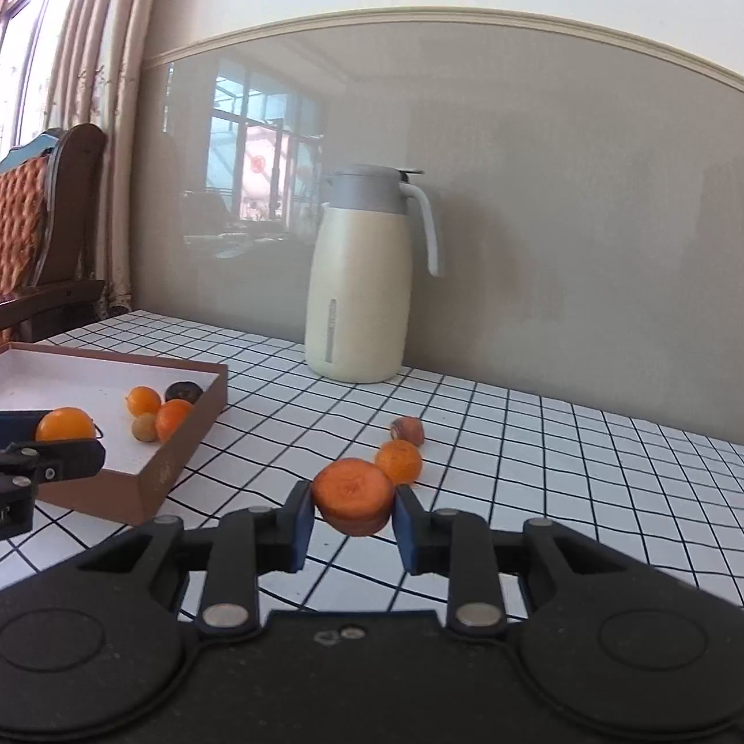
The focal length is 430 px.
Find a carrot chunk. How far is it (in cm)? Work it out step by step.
Pixel: (353, 494)
Opposite edges: (328, 523), (381, 470)
Size in pixels = √((381 − 328)² + (523 − 470)²) = 75 px
Actual size ≈ 2.4 cm
Distance = focal length × actual size / size in pixels = 430 × 2.4 / 75 = 13.8 cm
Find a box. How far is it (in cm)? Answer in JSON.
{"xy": [174, 461], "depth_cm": 31.8}
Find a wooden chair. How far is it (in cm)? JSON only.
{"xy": [2, 242], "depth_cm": 67.2}
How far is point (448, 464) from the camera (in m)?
0.39
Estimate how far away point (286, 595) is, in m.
0.24
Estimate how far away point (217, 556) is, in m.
0.07
